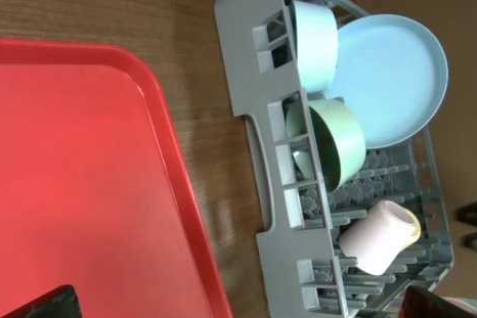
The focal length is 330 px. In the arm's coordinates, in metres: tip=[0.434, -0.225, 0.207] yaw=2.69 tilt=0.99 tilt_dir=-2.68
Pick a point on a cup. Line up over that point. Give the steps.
Cup: at (373, 240)
Where the gripper would land: (43, 282)
Offset right in the image ≈ 0.353 m
Offset up in the image ≈ 0.052 m
Image right, in the arm's axes = (cos(yaw), sin(yaw)) = (cos(2.69), sin(2.69)) = (-0.900, 0.436)
Image up, in the arm's axes = (-sin(yaw), cos(yaw)) = (-0.436, -0.900)
Move = offset right × image right + offset up × image up = 0.353 × (-0.900, 0.436) + 0.052 × (-0.436, -0.900) = (-0.340, 0.107) m
Target = tip + move = (0.434, -0.225) + (-0.340, 0.107) = (0.094, -0.118) m
Distance to move = √((-0.340)² + 0.107²) = 0.356 m
Already lined up (within 0.02 m)? 0.356 ≥ 0.02, so no
